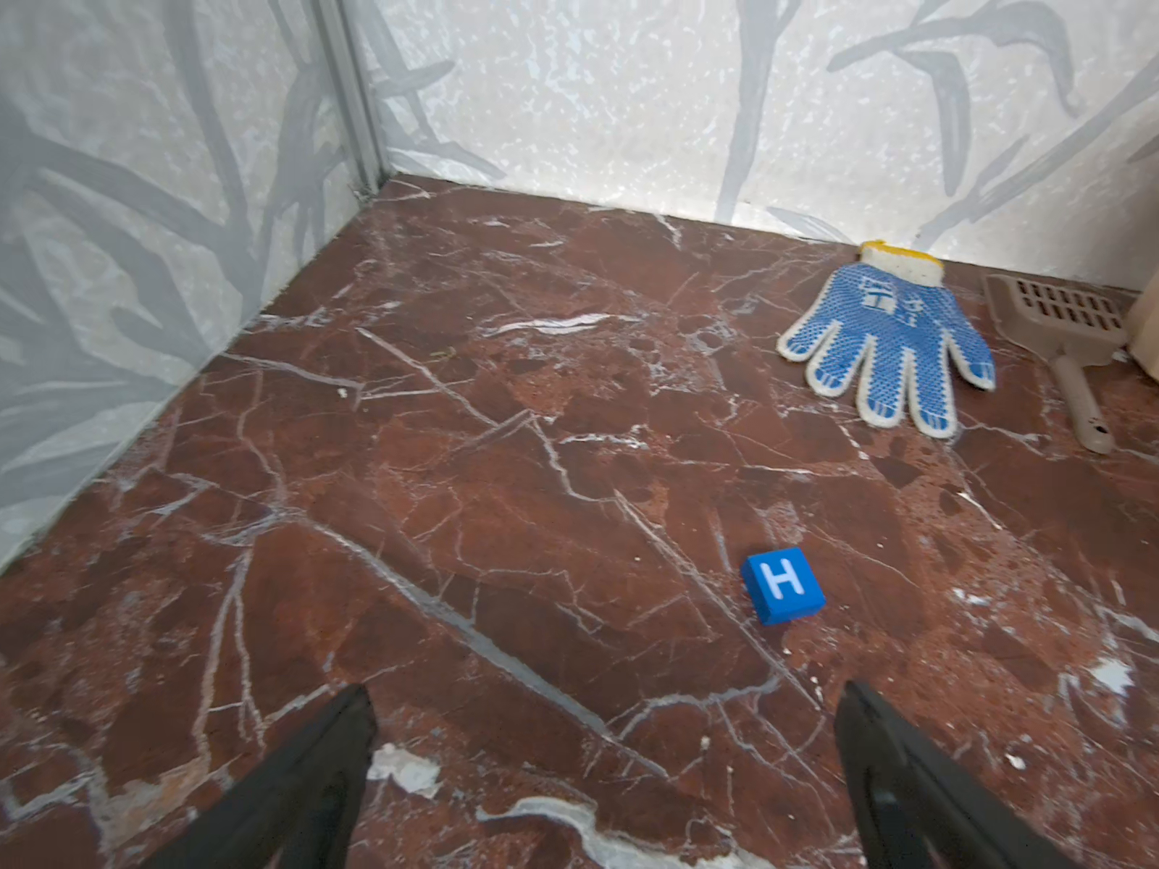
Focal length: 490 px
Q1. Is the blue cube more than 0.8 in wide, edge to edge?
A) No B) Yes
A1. B)

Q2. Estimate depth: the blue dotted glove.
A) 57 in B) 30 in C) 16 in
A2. C)

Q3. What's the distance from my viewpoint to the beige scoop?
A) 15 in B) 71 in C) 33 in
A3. A)

